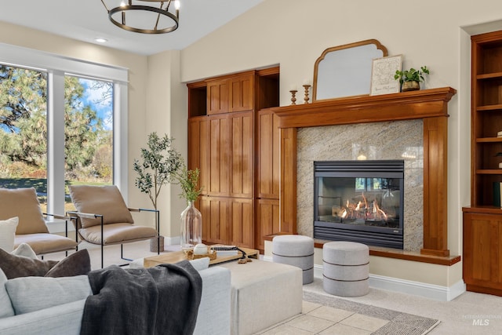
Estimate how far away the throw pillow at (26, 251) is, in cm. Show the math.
Edge pixels: (11, 252), (38, 258)
True size: about 12.9 cm
Apparent size = sqrt((38 - 11)^2 + (258 - 252)^2) = 28 px
Focal length: about 430 px
Distance from the camera = focal length * true size / apparent size = 430 * 12.9 / 28 = 198.1 cm
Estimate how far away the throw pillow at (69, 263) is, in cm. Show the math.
Edge pixels: (45, 275), (91, 269)
True size: about 19.7 cm
Apparent size = sqrt((91 - 45)^2 + (275 - 269)^2) = 46 px
Distance from the camera = focal length * true size / apparent size = 430 * 19.7 / 46 = 184.2 cm
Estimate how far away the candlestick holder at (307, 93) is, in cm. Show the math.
Edge pixels: (306, 84), (306, 103)
True size: about 21.8 cm
Apparent size = 103 - 84 = 19 px
Distance from the camera = focal length * true size / apparent size = 430 * 21.8 / 19 = 493.4 cm
